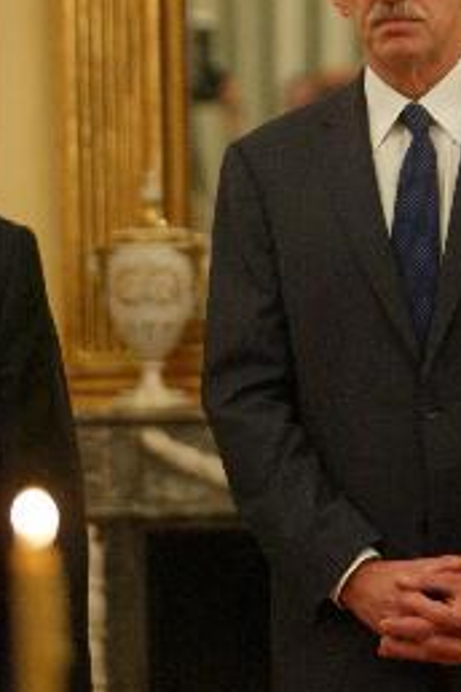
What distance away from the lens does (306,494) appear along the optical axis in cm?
511

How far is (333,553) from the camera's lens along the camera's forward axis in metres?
5.04

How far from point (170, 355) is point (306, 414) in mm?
4010

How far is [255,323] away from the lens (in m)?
5.27

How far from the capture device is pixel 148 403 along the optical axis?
9090 millimetres

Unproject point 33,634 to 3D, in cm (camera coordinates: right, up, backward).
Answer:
(-10, -14, -236)

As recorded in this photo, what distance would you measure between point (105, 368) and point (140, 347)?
0.72 feet

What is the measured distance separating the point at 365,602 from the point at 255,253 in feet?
1.60

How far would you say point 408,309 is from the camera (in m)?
5.19

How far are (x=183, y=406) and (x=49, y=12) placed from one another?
2.78 ft

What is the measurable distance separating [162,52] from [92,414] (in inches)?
28.1

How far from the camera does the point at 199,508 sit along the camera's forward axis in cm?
910

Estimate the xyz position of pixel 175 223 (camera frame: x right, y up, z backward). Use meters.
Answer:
(-0.11, 0.23, -9.24)

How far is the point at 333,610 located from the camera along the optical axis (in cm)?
513

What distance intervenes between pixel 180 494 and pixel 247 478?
3.90 m

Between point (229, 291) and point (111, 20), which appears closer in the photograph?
point (229, 291)

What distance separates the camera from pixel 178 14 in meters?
9.24

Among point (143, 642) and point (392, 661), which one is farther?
point (143, 642)

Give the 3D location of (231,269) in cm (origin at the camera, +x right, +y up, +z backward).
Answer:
(0, 8, -534)

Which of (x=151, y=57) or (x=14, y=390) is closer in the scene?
(x=14, y=390)

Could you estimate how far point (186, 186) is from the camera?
30.4ft
